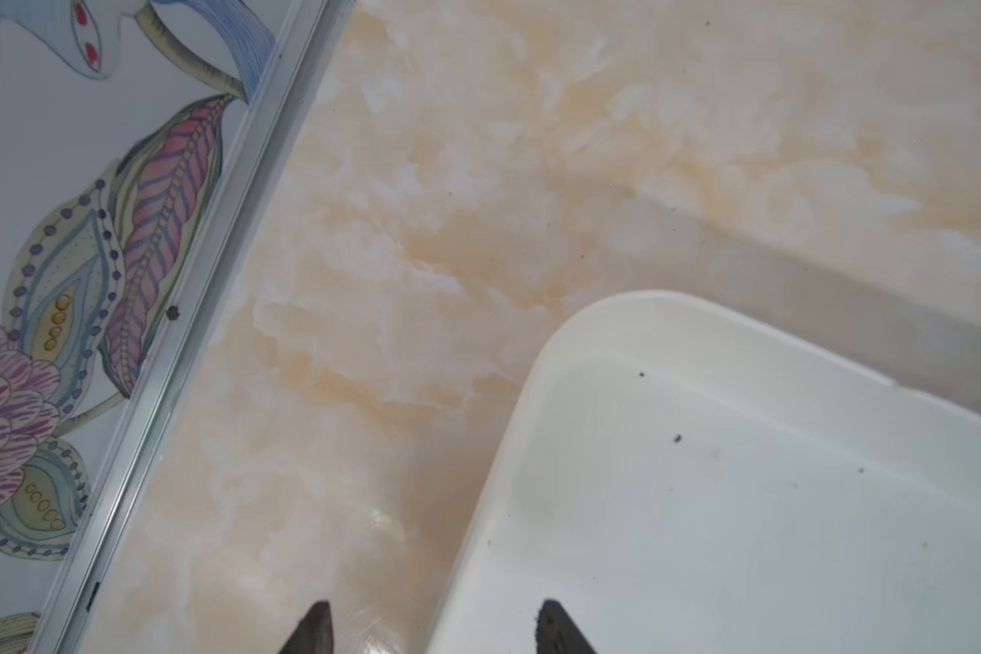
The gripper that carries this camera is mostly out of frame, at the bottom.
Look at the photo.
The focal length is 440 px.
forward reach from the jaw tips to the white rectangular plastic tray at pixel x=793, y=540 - 2.9cm
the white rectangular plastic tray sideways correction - Right 10.0cm
